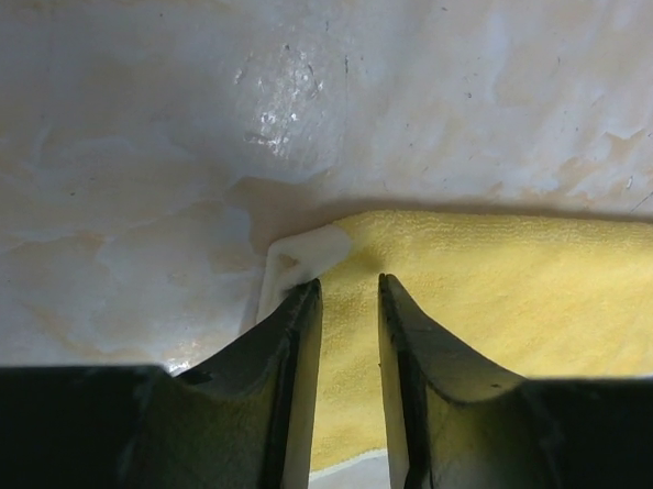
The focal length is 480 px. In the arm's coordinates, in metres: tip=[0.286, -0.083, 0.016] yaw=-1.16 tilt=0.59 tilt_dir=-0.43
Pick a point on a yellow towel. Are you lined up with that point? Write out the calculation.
Yellow towel: at (577, 297)
Where the gripper would land: (341, 279)
Offset right in the picture ≈ 0.131 m
Offset up in the picture ≈ -0.053 m
Picture right, in the arm's axes = (cos(yaw), sin(yaw)) = (cos(-1.16), sin(-1.16)) = (0.399, -0.917)
Picture up, in the arm's axes = (-sin(yaw), cos(yaw)) = (0.917, 0.399)
Move = offset right × picture right + offset up × picture up = 0.131 × (0.399, -0.917) + (-0.053) × (0.917, 0.399) = (0.004, -0.141) m
Goal = tip + move = (0.286, -0.083) + (0.004, -0.141) = (0.290, -0.224) m
Distance to move = √(0.004² + (-0.141)²) = 0.141 m
Lined up (within 0.02 m)? 0.141 ≥ 0.02, so no
